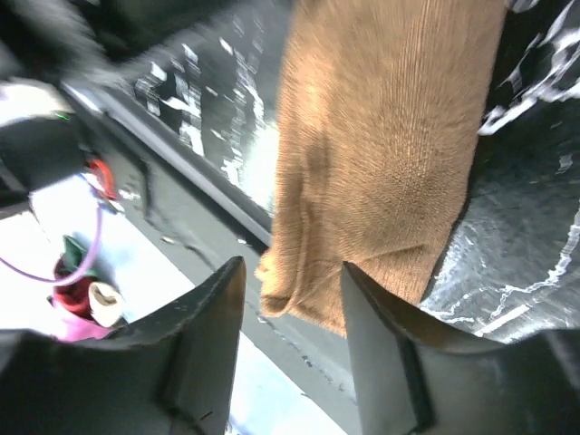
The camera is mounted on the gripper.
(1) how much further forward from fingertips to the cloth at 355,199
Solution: 0.8in.
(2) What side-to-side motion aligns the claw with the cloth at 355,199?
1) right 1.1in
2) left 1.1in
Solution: 1
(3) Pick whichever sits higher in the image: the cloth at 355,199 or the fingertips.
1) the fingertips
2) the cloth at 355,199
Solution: 2
